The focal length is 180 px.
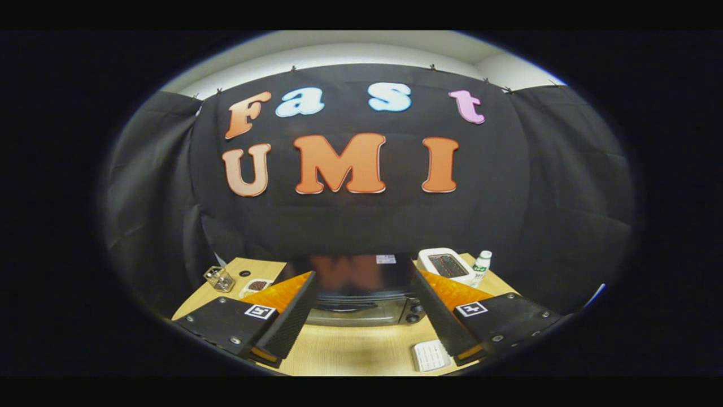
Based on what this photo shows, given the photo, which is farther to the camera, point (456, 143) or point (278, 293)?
point (456, 143)

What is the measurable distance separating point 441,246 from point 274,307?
0.821 metres

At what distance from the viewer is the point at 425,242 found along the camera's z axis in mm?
784

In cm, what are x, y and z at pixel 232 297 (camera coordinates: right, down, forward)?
(-50.6, 37.4, 48.6)

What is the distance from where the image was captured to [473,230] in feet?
2.535

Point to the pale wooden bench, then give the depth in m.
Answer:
[362,348], 0.330 m

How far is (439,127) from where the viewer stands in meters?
0.657

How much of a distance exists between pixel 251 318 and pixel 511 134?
1.124 m

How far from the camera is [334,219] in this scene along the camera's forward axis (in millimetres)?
752

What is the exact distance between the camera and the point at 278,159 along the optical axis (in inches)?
26.67

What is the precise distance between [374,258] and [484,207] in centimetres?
60.5

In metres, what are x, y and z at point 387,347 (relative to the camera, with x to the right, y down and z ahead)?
(0.054, 0.385, 0.328)

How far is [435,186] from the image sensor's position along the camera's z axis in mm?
719

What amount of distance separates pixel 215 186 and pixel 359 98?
2.711 feet

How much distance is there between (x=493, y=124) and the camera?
64.3cm

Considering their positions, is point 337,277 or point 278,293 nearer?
point 278,293

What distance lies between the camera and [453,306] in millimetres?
82

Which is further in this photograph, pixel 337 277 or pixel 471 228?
pixel 471 228
